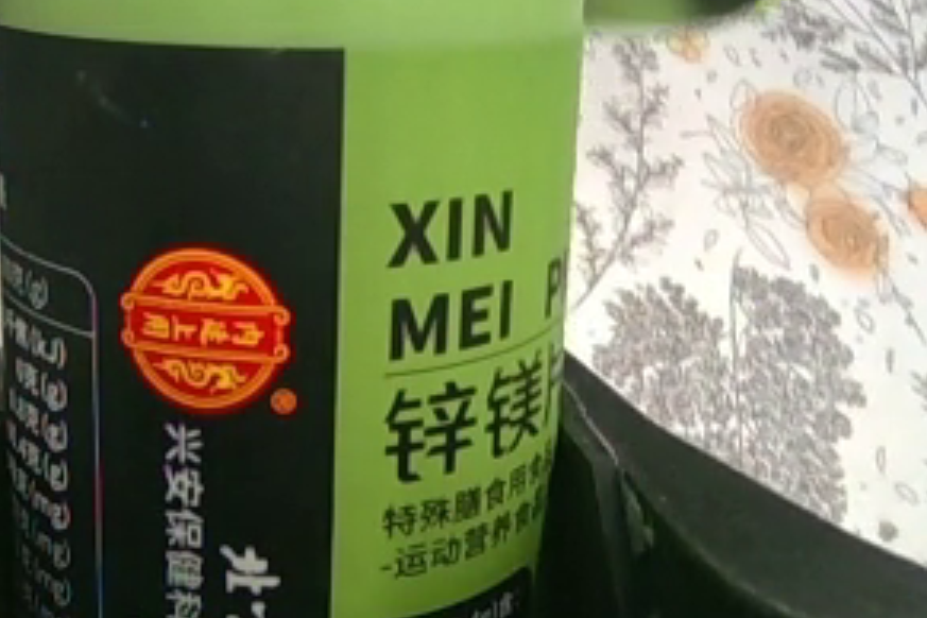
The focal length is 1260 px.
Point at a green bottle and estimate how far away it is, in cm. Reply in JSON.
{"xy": [285, 1], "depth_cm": 8.2}
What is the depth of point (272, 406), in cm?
8.8
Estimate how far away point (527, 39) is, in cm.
9.0
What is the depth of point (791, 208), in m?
0.440
